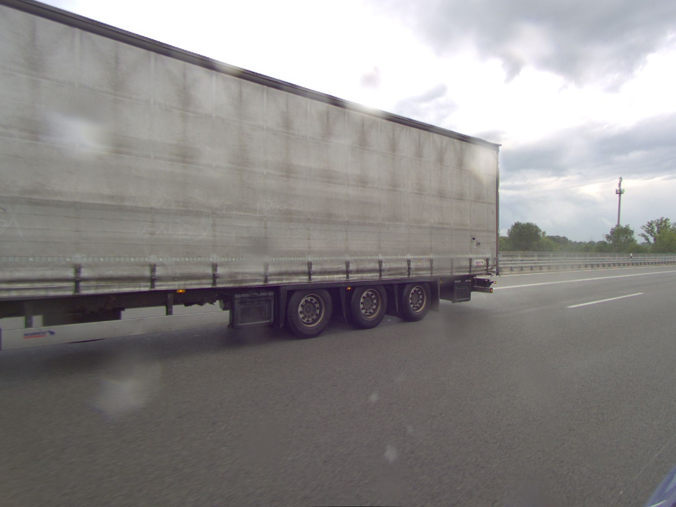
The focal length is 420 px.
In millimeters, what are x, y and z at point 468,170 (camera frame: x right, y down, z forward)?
(3017, -1830, 9481)

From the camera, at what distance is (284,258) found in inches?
255

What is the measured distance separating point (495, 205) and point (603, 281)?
39.1 ft

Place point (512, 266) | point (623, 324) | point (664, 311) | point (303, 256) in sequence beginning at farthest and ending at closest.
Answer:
point (512, 266) > point (664, 311) > point (623, 324) > point (303, 256)

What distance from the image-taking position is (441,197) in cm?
885

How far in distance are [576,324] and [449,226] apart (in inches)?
122

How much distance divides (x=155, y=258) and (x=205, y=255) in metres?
0.63

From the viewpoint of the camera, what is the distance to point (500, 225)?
33.5ft

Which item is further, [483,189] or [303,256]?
[483,189]

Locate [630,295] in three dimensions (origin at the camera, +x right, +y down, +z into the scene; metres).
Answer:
(9.18, 1.27, 12.72)

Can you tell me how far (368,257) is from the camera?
296 inches

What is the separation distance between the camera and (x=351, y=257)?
7.38 metres

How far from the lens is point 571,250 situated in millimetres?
33791

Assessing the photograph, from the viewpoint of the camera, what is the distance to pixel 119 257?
16.7 feet

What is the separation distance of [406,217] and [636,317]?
5.56 meters

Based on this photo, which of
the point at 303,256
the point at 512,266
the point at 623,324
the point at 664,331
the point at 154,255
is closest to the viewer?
the point at 154,255

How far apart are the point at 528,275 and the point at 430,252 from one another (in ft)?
50.1

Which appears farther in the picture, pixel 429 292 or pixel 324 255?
pixel 429 292

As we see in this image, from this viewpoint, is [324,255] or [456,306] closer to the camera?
[324,255]

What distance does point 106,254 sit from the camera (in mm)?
5146

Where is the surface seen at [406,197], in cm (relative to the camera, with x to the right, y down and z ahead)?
(134, -105, 815)

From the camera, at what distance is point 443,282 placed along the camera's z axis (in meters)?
9.11

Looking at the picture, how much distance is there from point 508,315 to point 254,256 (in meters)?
5.87
